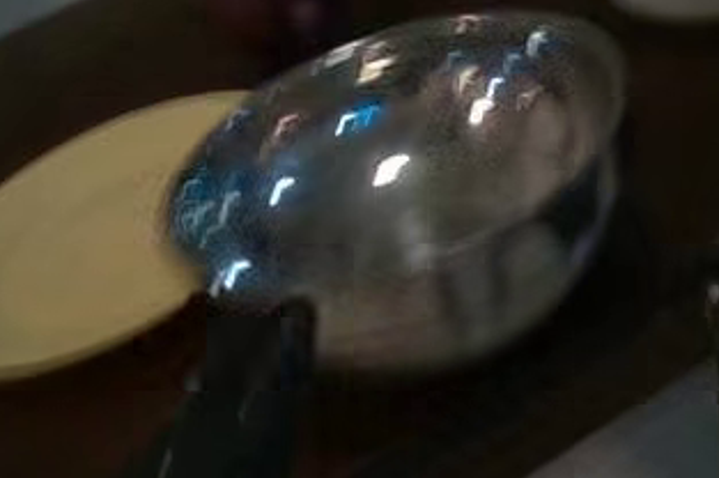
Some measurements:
check: width of the steel bowl at (416, 173) < 10 inches? Yes.
I'd like the distance from the camera to the steel bowl at (416, 173). [inches] Just the number. 15.4
